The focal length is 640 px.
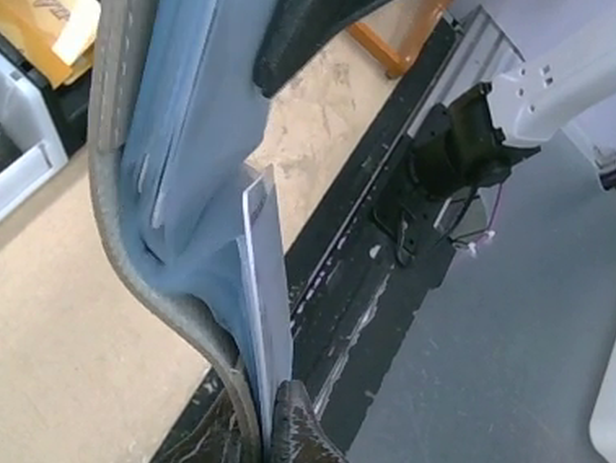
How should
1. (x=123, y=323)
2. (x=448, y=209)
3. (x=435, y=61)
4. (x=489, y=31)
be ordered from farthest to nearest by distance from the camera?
1. (x=489, y=31)
2. (x=435, y=61)
3. (x=448, y=209)
4. (x=123, y=323)

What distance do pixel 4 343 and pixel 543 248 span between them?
63.5 centimetres

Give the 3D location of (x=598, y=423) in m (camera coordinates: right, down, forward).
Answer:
(0.348, 0.229, 0.738)

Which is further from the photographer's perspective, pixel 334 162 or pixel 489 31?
pixel 489 31

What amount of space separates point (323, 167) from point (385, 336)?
18.4 centimetres

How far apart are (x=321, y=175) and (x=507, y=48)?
0.402 meters

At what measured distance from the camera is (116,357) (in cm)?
48.9

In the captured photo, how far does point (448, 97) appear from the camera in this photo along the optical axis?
0.798m

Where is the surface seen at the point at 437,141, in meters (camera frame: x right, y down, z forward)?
(0.134, -0.092, 0.667)

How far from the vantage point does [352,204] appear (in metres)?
0.668

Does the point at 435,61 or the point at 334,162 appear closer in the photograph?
the point at 334,162

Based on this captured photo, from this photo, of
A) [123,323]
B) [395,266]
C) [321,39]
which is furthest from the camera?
[395,266]

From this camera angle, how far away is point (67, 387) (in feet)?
1.517

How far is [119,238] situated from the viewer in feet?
0.353

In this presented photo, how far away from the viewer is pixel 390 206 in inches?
26.87

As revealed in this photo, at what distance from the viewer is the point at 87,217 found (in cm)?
51.2

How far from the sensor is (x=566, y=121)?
574mm

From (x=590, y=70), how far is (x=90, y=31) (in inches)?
15.70

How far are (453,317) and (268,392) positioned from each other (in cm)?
59.6

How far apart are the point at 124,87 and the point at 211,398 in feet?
1.489

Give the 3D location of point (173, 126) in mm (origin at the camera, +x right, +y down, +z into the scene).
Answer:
(-22, -17, 105)

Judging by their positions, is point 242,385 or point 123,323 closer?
point 242,385

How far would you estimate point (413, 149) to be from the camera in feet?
2.342
